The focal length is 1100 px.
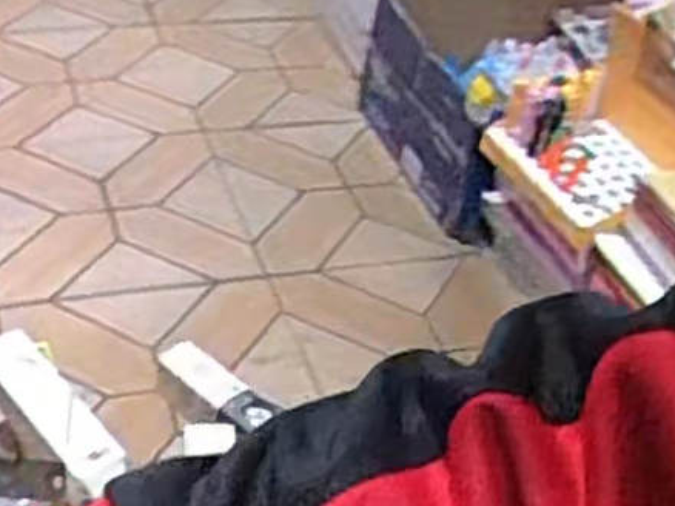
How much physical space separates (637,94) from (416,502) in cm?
84.5

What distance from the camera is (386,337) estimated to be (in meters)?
1.116

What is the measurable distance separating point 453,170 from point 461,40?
0.269 m

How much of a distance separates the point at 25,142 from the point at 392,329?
524 millimetres

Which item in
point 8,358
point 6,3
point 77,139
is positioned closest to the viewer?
point 8,358

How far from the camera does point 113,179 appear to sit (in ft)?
4.213

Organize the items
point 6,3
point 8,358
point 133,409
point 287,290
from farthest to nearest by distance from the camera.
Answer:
point 6,3 → point 287,290 → point 133,409 → point 8,358

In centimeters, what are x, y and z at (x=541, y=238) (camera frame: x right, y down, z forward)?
(20.2, -1.4, 112.5)

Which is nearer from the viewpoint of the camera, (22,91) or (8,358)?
(8,358)

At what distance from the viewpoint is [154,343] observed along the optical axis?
3.533 ft

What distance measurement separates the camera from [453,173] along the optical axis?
1.201 meters

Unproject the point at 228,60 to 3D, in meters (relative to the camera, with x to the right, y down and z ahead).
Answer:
(-0.150, -0.263, 1.523)

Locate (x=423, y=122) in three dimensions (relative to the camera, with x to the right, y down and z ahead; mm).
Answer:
(101, -155, 1350)

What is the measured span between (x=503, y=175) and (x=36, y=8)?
789 mm

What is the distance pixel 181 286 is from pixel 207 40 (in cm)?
52.6

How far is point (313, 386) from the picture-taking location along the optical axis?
1.052 metres

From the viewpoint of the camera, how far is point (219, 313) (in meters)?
1.103

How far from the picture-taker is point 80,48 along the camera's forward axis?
1.494 meters

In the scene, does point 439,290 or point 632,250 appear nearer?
point 632,250

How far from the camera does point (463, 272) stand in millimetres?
1185

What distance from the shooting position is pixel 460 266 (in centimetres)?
119.1

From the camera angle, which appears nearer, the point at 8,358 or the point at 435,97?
the point at 8,358

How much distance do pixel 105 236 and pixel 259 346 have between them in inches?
9.61
